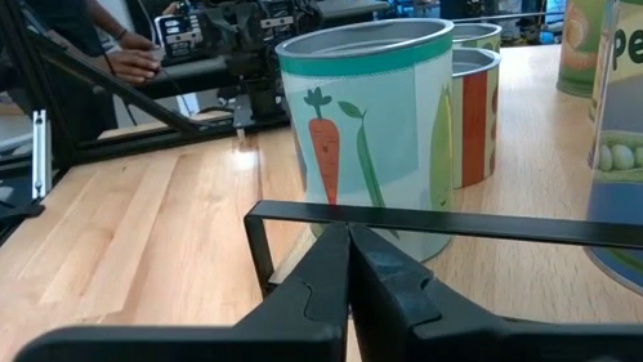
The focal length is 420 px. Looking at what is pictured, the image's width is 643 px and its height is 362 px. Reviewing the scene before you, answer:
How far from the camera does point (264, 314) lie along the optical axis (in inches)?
2.41

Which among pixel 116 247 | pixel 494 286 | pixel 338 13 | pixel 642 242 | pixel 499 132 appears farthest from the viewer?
pixel 338 13

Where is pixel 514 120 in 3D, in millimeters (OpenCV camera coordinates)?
(129, -41, 280)

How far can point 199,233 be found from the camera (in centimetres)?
48.3

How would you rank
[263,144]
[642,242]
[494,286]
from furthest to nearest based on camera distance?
[263,144]
[494,286]
[642,242]

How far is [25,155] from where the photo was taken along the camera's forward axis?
0.756 metres

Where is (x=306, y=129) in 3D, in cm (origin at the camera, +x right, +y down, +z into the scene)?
(-0.6, -1.9, 15.3)

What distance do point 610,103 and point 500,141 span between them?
122 mm

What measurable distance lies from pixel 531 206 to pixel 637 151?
0.213ft

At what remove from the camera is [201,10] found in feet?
1.742

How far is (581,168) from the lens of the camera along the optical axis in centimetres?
21.3

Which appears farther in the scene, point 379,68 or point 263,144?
point 263,144

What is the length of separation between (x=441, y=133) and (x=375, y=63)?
1.56 inches

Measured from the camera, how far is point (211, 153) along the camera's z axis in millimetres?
698

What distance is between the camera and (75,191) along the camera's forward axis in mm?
634

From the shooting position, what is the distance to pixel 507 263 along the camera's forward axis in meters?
0.160

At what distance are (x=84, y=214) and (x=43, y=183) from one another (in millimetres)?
143

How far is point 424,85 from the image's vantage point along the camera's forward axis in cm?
13.9

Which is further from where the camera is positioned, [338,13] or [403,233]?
[338,13]

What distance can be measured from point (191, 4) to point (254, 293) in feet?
1.319

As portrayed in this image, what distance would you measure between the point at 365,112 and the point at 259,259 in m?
0.076

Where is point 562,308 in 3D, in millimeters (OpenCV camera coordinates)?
(80, 42, 140)

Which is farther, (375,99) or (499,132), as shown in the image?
(499,132)
